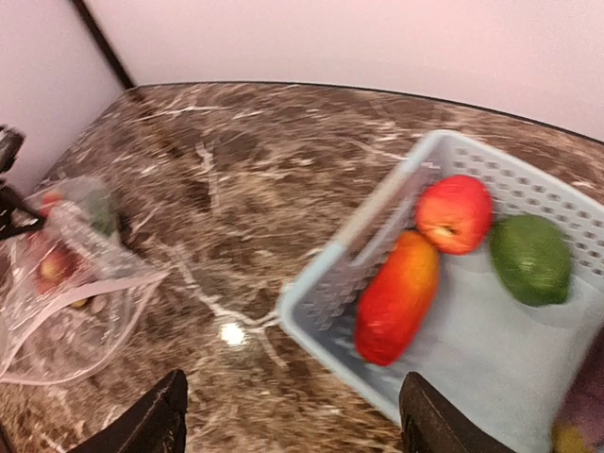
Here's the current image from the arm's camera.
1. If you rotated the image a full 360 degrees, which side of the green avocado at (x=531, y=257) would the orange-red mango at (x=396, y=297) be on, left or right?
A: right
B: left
B: left
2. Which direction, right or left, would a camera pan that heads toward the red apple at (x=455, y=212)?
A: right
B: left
A: right
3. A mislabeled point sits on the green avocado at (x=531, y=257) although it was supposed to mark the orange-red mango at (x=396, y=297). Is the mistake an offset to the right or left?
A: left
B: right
B: right
